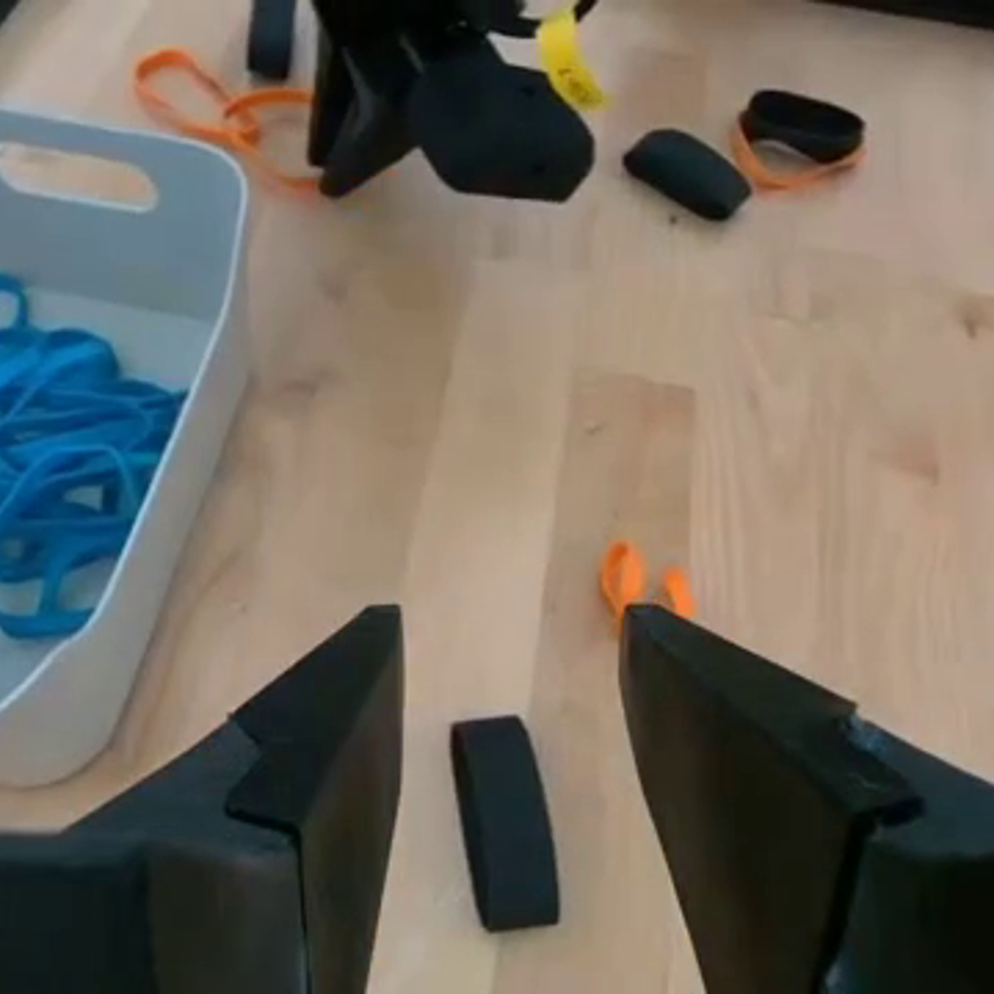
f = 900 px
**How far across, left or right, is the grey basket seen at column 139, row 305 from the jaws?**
It's 12 centimetres left.

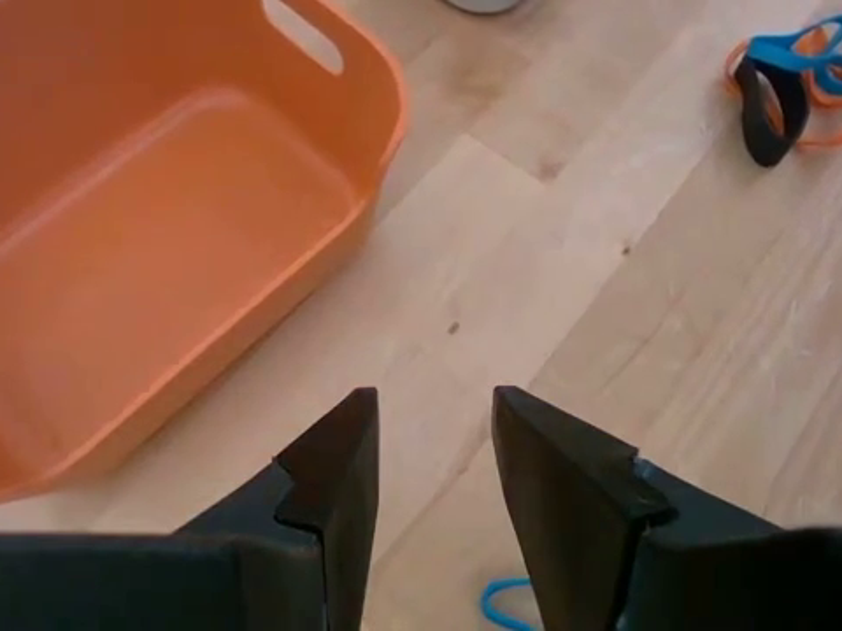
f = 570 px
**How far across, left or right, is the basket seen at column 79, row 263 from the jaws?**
It's 14 centimetres left.

